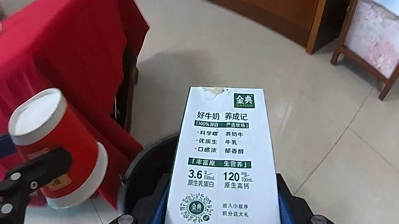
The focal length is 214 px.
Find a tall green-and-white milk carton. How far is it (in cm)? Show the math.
Position in the image: (222, 179)
Edge pixels: (169, 188), (278, 196)
Size in the image = sqrt((278 - 169)^2 + (196 - 188)^2) = 109 px
True size: about 5.2 cm
Depth = focal length * true size / size in the image = 214 * 5.2 / 109 = 10.2 cm
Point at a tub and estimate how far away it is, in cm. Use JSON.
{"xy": [74, 139], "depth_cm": 12.4}
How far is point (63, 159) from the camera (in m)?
0.111
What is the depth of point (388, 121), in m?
0.657
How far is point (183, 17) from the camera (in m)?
1.102
